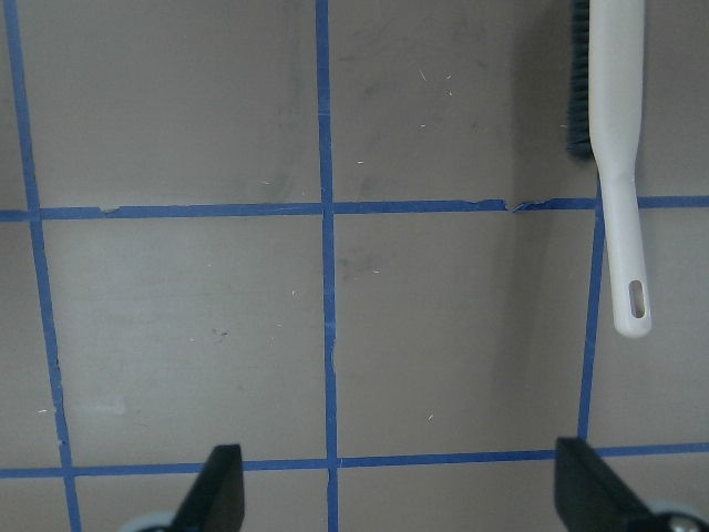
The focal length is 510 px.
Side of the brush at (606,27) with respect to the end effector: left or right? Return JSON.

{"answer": "right"}

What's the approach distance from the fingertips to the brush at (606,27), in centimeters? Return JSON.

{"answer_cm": 22.5}

